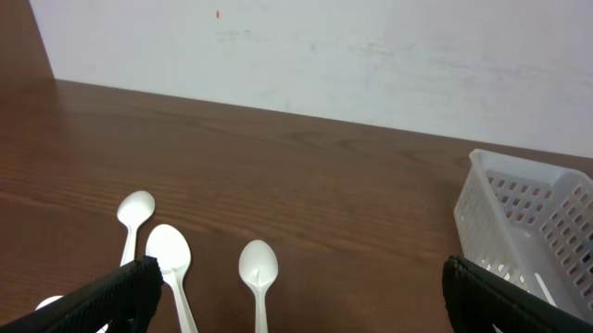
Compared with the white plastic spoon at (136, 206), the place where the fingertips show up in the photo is lower.
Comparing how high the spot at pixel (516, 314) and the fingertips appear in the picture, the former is lower.
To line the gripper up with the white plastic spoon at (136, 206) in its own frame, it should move 182 millimeters left and 115 millimeters down.
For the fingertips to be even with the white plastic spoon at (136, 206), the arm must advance 211 millimeters.
